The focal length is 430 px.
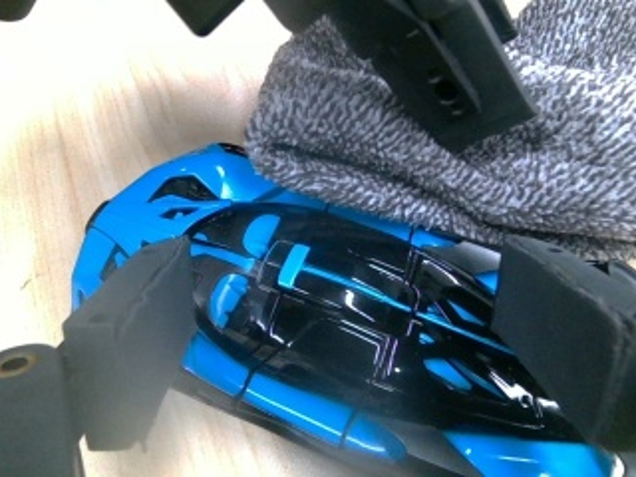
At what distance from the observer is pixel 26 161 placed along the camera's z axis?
5.93 inches

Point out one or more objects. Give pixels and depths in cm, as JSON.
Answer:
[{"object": "blue-and-black toy car", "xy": [320, 318], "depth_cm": 8.8}]

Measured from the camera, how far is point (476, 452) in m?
0.082

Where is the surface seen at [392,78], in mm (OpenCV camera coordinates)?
(17, -36, 96)

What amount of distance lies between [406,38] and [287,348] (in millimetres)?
67

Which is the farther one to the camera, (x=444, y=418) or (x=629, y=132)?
(x=629, y=132)

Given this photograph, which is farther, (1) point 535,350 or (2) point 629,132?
(2) point 629,132

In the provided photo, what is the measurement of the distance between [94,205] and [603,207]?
6.02 inches

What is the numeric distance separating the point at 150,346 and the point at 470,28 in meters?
0.089

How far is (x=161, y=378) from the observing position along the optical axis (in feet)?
0.237

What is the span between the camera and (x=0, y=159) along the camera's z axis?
0.150 meters

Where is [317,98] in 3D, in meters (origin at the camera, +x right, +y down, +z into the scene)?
(0.000, -0.036, 0.110)

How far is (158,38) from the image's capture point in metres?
0.185

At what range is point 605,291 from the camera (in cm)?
6.8

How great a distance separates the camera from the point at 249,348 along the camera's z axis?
0.293 ft

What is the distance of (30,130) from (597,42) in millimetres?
191

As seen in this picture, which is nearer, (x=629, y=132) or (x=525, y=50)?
(x=629, y=132)

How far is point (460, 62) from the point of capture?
97 millimetres
